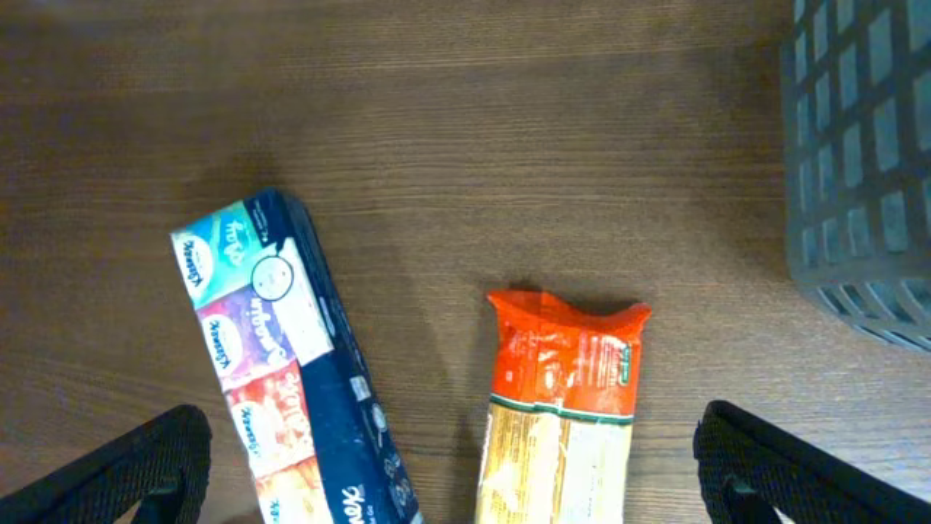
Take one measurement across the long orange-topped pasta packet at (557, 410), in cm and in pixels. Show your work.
True span ≈ 8.2 cm
Endpoints: (491, 406), (633, 415)
Span in pixels = √((633 − 491)² + (415 − 406)²) = 142 px
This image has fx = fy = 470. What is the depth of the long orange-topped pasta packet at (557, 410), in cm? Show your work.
Distance = focal length × true span ÷ span in pixels = 470 × 8.2 ÷ 142 = 27.1 cm
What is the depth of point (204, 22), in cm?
38.4
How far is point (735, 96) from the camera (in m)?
0.305
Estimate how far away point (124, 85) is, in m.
0.389
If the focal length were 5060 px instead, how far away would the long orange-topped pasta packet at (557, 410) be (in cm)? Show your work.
Distance = focal length × true span ÷ span in pixels = 5060 × 8.2 ÷ 142 = 292.2 cm
